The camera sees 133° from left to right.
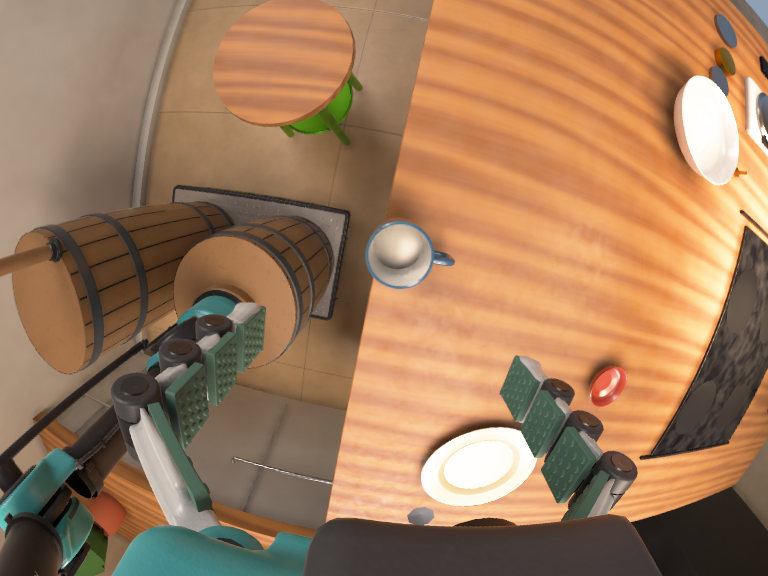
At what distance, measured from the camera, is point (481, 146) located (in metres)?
0.470

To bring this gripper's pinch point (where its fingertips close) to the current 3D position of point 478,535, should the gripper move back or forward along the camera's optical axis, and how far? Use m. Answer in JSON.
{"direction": "back", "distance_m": 0.127}

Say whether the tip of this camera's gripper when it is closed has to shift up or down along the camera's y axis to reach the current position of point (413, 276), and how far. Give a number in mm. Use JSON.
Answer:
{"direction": "up", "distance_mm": 46}

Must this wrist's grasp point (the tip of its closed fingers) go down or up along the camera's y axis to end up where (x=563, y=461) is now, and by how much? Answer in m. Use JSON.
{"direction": "down", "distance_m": 0.028}

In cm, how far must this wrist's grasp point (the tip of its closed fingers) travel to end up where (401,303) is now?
40.0

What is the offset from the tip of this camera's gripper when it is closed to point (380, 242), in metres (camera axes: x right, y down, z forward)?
(-0.008, -0.101, 0.364)

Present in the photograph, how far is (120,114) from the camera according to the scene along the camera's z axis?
3.439 ft

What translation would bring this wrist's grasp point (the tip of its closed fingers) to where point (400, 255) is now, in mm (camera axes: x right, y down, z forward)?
(23, -81, 370)

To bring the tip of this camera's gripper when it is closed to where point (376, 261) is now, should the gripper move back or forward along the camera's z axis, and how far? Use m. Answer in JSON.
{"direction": "forward", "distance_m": 0.351}

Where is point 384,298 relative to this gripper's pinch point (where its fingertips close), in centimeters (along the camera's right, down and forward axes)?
(-0.2, -1.3, 39.7)

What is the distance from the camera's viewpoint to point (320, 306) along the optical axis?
137.8cm

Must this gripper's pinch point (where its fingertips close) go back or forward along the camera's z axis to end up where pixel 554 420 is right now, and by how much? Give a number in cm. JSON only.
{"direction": "back", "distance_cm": 4.4}

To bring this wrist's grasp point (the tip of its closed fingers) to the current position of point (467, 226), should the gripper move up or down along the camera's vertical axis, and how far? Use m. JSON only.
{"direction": "up", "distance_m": 0.128}

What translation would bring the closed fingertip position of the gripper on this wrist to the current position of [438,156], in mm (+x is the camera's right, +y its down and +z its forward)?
(81, -233, 330)

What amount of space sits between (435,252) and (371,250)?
9.7 centimetres

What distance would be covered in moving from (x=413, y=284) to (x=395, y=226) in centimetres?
11.5

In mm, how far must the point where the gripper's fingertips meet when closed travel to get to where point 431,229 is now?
390

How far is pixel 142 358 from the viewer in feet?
5.110

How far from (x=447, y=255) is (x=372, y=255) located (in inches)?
4.33

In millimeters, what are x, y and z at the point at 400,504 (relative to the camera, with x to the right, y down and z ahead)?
(41, 537, 697)
